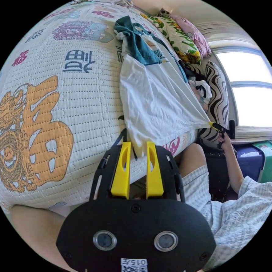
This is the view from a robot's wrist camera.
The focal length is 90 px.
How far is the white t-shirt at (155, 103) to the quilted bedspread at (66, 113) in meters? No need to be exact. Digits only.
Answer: 0.20
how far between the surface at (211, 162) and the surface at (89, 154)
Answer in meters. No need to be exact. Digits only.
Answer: 0.76
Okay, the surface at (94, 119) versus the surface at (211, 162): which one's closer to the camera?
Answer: surface at (94, 119)
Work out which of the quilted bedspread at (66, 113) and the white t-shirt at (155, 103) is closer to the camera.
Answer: quilted bedspread
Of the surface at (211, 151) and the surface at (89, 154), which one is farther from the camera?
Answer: surface at (211, 151)
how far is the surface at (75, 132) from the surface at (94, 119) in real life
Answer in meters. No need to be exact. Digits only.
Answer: 0.04
